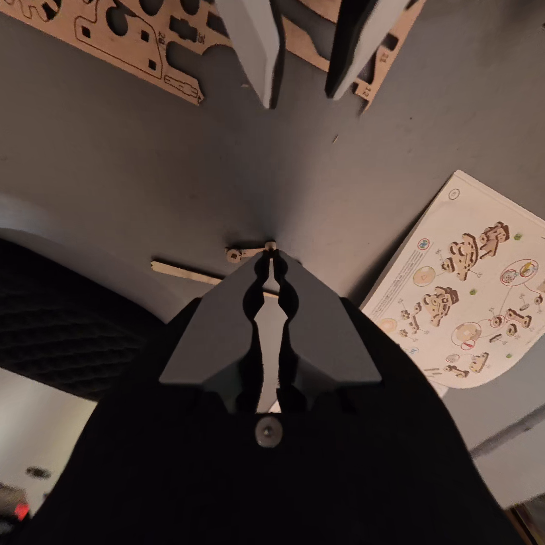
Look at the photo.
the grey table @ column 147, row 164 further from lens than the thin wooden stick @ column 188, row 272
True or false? False.
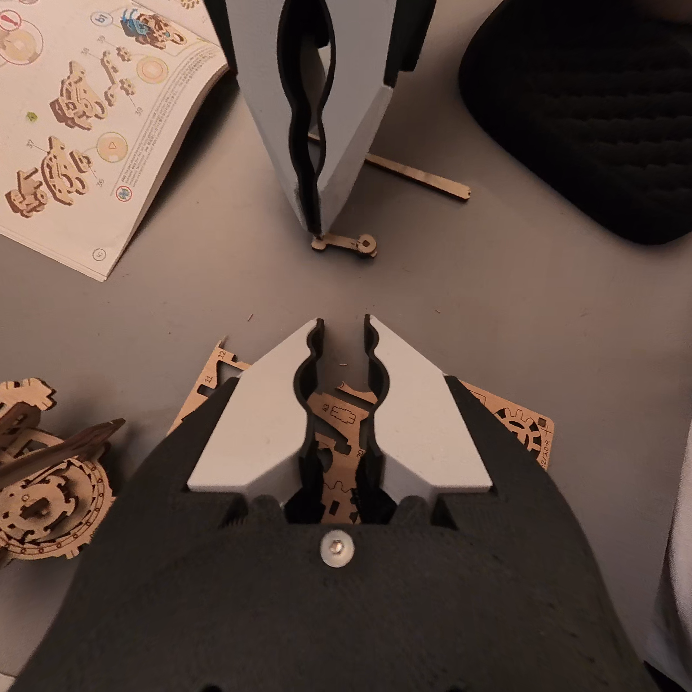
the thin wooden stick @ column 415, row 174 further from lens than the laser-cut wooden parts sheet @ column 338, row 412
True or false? True.
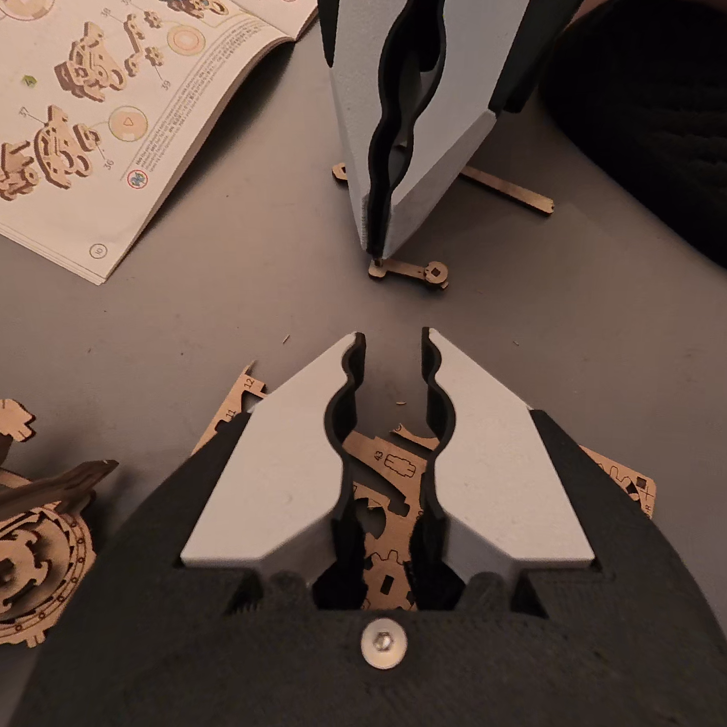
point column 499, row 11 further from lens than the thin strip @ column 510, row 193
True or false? False.
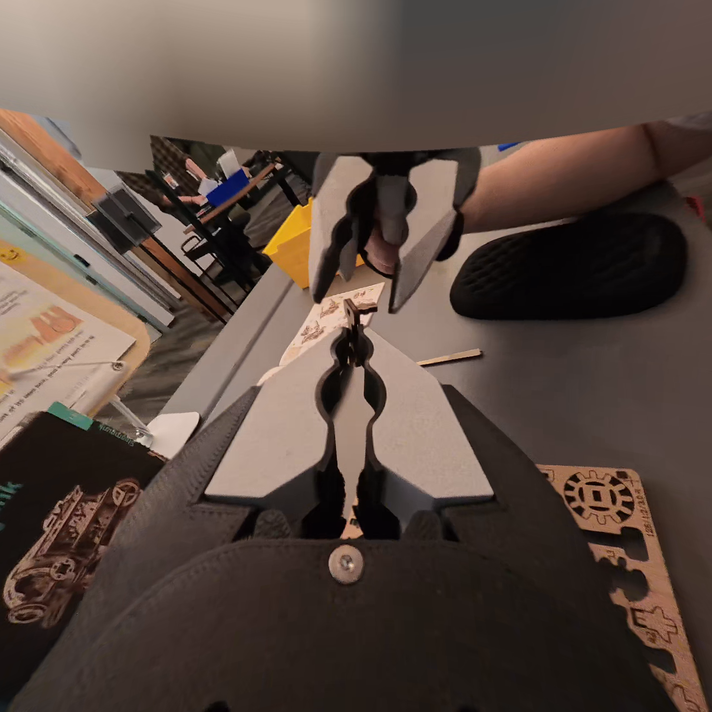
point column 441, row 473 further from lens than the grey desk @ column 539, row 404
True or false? False.
